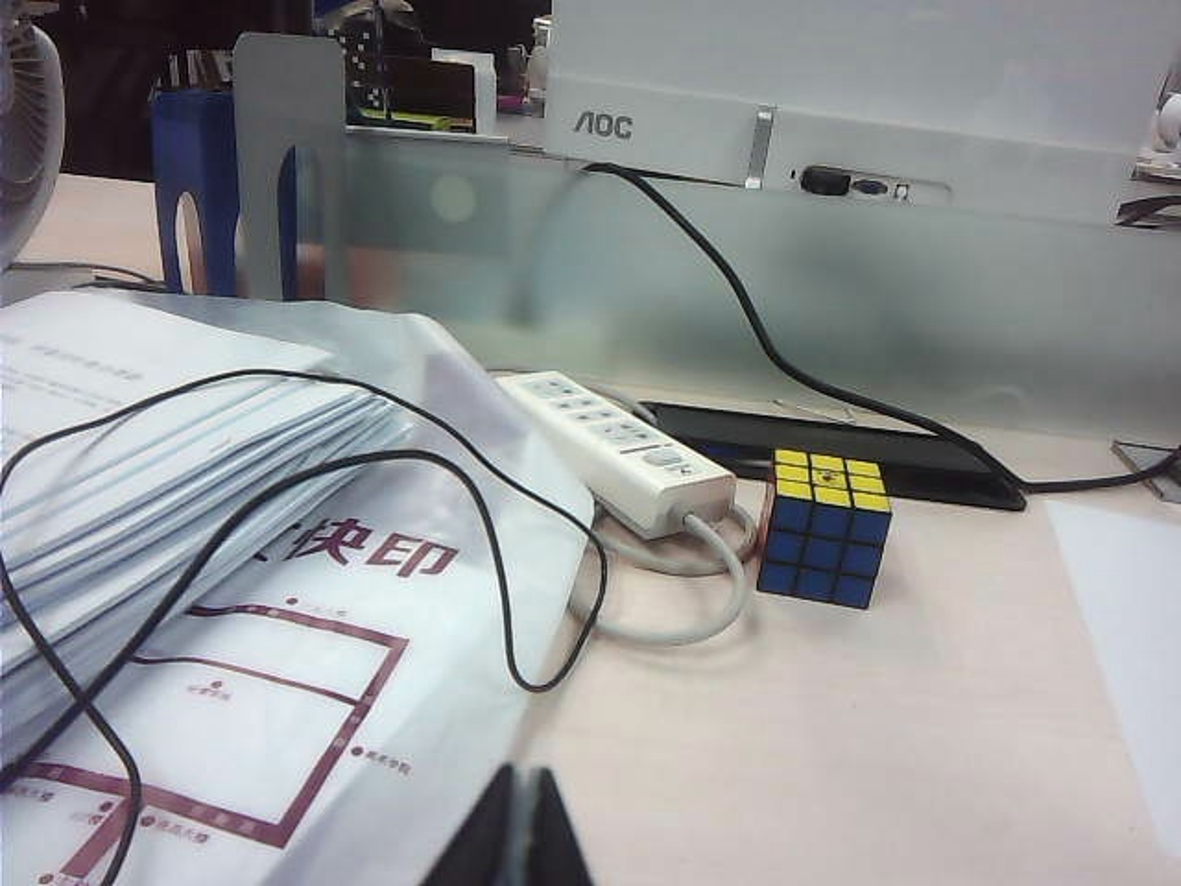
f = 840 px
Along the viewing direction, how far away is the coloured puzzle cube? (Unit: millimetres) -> 412 mm.
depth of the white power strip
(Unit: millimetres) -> 450 mm.
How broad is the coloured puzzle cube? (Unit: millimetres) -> 58 mm.
